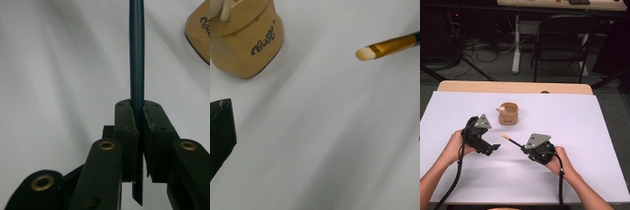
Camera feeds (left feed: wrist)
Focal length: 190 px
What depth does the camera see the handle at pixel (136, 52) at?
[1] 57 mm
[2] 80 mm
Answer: 2
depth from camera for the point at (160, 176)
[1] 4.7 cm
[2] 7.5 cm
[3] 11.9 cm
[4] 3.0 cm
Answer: 2
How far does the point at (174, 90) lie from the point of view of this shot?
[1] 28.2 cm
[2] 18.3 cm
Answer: 2
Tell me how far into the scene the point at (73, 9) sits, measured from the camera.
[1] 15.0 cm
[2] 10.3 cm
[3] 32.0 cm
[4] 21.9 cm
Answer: 4
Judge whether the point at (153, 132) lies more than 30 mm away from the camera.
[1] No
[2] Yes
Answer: 2
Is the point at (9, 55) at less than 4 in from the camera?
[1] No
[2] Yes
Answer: 1
